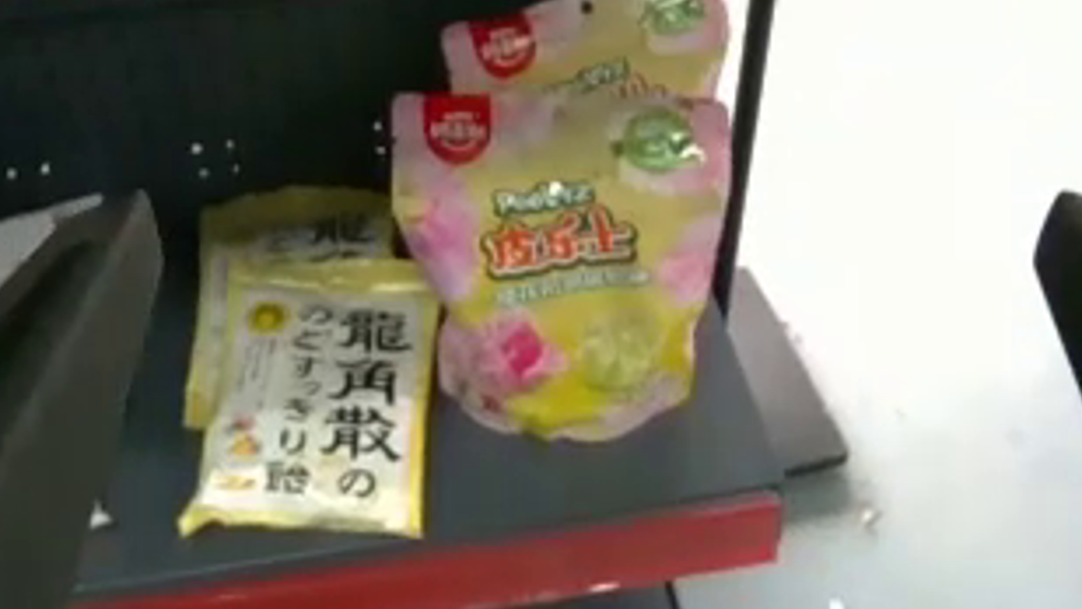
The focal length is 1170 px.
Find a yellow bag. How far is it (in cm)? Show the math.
Location: (316, 435)
Edge pixels: (221, 391), (424, 407)
Size in the image = sqrt((424 - 221)^2 + (407 - 391)^2) = 204 px
Real size ≈ 11.6 cm
Distance = focal length * real size / size in the image = 1170 * 11.6 / 204 = 66.5 cm
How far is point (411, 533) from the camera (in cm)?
61.9
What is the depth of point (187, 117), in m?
0.753
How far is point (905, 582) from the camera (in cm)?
125.0
